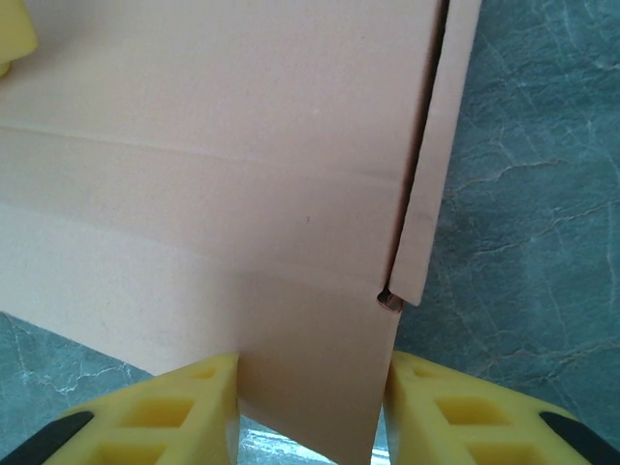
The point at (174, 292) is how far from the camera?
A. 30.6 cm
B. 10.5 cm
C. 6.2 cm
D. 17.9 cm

B.

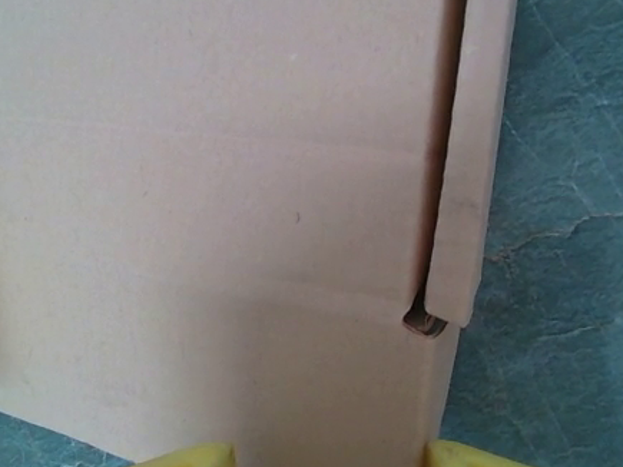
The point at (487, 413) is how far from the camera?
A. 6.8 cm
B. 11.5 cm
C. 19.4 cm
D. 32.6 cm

B.

